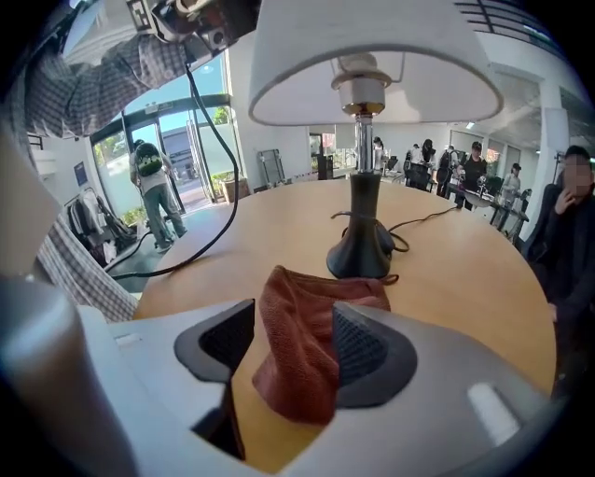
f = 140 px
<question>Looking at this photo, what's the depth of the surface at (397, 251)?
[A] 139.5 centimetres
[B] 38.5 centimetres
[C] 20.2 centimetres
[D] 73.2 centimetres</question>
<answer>C</answer>
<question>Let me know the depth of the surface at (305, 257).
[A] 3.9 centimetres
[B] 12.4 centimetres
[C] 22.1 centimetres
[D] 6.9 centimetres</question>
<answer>C</answer>
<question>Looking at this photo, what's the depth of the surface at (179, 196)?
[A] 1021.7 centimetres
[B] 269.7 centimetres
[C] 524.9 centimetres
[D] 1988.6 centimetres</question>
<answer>B</answer>
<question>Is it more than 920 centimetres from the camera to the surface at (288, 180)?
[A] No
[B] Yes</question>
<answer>A</answer>
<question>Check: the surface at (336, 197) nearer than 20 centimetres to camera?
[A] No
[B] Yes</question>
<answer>A</answer>
